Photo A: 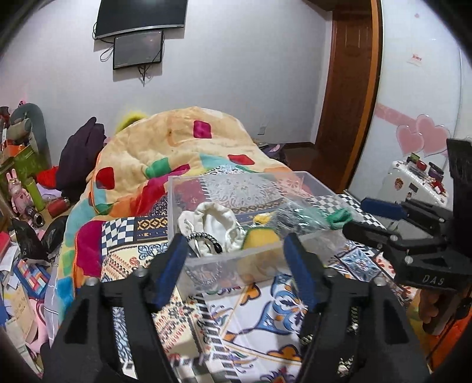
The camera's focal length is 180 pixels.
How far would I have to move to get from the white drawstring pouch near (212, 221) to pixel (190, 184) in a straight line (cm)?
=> 7.9 centimetres.
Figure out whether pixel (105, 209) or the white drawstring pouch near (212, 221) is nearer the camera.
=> The white drawstring pouch near (212, 221).
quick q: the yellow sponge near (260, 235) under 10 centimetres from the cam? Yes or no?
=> No.
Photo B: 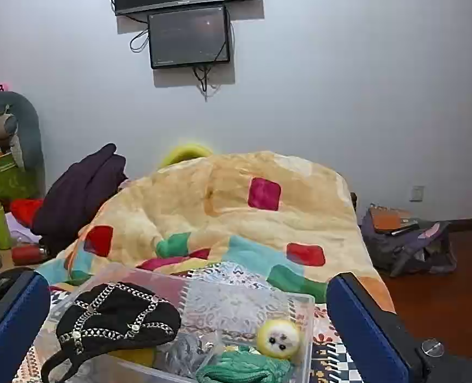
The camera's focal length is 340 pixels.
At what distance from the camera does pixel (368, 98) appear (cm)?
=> 159.9 centimetres.
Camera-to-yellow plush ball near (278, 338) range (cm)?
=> 33.8 centimetres.
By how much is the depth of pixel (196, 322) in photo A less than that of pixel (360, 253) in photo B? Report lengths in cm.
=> 57.8 centimetres.
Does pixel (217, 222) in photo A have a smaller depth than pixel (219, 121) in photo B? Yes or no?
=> Yes.
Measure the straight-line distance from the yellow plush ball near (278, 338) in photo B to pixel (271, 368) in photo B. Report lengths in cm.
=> 10.0 centimetres.
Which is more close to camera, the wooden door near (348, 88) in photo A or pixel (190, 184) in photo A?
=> Pixel (190, 184) in photo A.
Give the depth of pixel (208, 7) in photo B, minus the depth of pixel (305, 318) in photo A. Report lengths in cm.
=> 128.2 centimetres.
